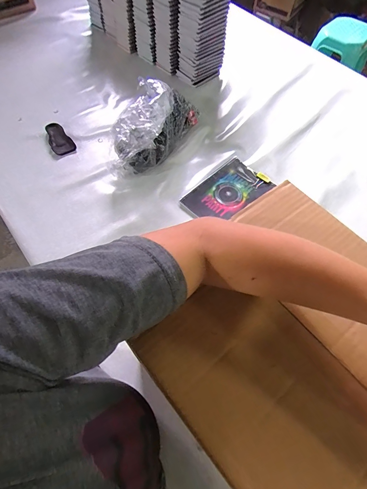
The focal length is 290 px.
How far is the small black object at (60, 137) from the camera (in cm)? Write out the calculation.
Edges: (48, 124), (68, 154)
True size ≈ 10.6 cm
Size in the image = √((68 - 48)² + (154 - 124)²) = 36 px
Distance = focal length × true size / size in the image = 290 × 10.6 / 36 = 85.4 cm
